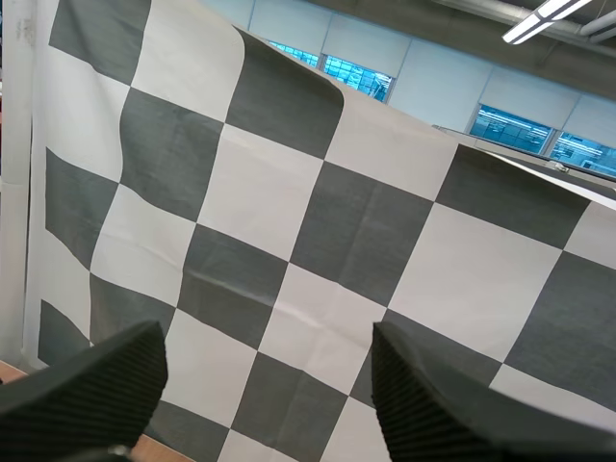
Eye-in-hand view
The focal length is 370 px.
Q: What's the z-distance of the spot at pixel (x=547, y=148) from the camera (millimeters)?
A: ~5003 mm
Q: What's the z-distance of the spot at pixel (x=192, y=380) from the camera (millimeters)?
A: ~617 mm
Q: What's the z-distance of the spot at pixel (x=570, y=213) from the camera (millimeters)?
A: ~415 mm
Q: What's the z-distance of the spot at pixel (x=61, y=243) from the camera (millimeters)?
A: ~648 mm
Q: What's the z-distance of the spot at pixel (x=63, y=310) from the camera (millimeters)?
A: ~693 mm
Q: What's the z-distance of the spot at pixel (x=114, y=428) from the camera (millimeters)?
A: ~89 mm
